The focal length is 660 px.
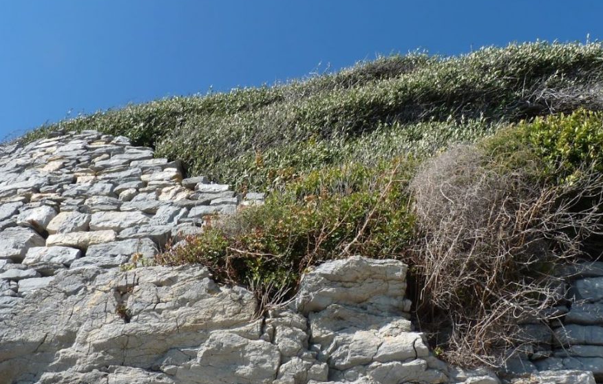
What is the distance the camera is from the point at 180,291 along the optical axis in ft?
16.7

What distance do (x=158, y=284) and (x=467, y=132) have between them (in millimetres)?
4764

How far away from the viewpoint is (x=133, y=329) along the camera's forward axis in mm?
4884

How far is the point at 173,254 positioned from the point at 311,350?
1663mm

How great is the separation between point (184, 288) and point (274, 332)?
2.72 feet

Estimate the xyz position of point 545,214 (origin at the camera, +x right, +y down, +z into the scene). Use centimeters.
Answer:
(201, 18, 544)

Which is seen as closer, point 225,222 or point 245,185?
point 225,222

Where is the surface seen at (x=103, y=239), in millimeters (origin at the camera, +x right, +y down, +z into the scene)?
(-1985, 473, 6587)

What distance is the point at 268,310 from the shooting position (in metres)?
4.94

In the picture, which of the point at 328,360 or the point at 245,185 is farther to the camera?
the point at 245,185

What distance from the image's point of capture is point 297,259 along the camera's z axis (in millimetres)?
5449

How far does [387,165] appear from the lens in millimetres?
6874

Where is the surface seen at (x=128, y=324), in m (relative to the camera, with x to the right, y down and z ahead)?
(-1.30, 0.99, 4.92)

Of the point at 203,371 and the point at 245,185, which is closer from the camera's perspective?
the point at 203,371

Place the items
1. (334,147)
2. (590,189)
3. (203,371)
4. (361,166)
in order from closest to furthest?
(203,371), (590,189), (361,166), (334,147)

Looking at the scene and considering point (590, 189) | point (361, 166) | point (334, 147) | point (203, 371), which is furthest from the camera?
point (334, 147)

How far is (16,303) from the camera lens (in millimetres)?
5742

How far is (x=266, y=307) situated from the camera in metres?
4.94

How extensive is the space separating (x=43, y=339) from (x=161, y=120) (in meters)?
5.97

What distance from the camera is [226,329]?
15.9ft

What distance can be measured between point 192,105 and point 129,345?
270 inches

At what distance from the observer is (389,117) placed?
9659 millimetres

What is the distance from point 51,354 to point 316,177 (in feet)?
10.4
